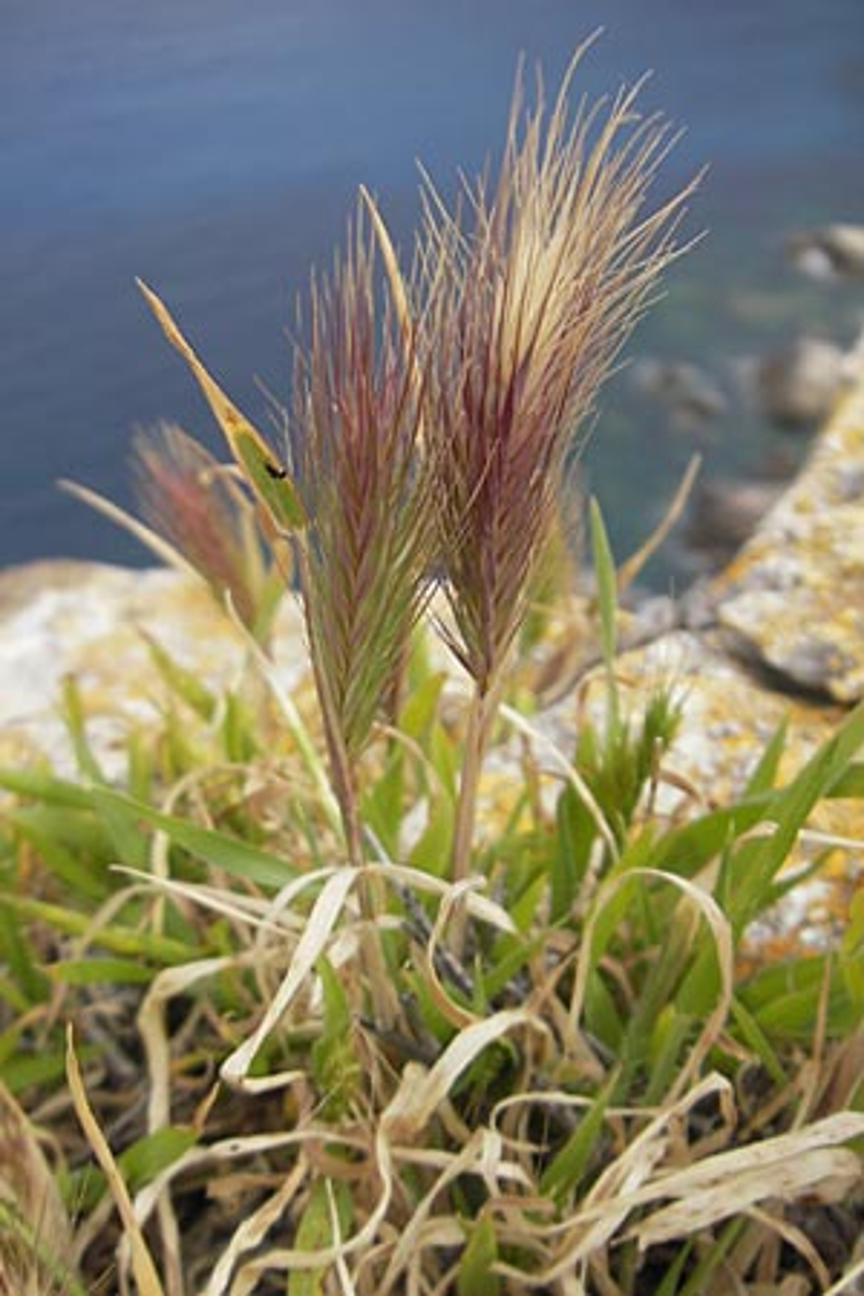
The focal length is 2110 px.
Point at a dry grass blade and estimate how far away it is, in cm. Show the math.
Pixel: (292, 980)
Edge pixels: (243, 1084), (347, 871)
Span in pixels = sqrt((347 - 243)**2 + (1084 - 871)**2) = 237 px
Real span ~ 3.2 cm
Distance from the camera = focal length * real span / span in pixels = 2110 * 3.2 / 237 = 28.5 cm
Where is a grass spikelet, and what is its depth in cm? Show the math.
Pixel: (525, 355)
Edge pixels: (456, 874), (577, 56)
Span in pixels = sqrt((577 - 456)**2 + (874 - 56)**2) = 827 px
Real span ~ 10.0 cm
Distance from the camera = focal length * real span / span in pixels = 2110 * 10.0 / 827 = 25.5 cm
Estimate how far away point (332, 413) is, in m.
0.25
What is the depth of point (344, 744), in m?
0.28
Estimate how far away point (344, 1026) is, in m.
0.32
